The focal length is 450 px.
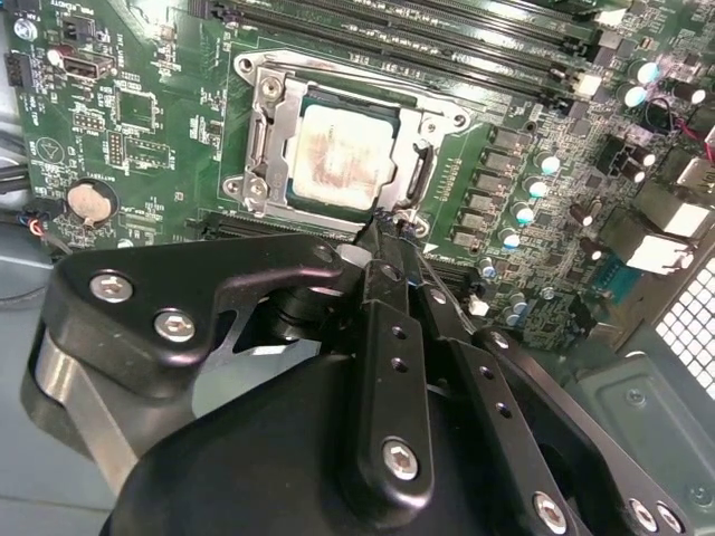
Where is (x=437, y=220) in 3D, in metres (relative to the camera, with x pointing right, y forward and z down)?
(0.041, 0.222, -0.023)

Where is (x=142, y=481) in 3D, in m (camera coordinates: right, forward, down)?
(-0.026, 0.053, 0.026)

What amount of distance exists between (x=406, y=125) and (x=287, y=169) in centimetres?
5.6

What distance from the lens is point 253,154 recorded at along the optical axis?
0.650 feet

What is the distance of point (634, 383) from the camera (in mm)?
199

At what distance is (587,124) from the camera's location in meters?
0.194

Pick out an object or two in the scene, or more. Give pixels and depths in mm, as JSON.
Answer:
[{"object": "cpu cover", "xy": [268, 124], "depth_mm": 190}]

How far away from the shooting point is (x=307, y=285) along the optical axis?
10.3cm

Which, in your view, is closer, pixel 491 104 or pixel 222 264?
pixel 222 264

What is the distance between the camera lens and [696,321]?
19.0 centimetres

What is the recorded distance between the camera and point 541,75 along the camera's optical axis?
180 millimetres

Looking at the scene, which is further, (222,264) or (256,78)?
(256,78)

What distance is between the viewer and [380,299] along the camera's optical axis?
0.106 meters

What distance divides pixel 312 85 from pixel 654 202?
162 millimetres

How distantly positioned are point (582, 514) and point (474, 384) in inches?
1.22

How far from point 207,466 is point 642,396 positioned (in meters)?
0.200

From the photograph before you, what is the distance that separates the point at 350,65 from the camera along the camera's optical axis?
0.181 meters

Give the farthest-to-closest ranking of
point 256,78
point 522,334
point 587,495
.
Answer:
point 522,334, point 256,78, point 587,495
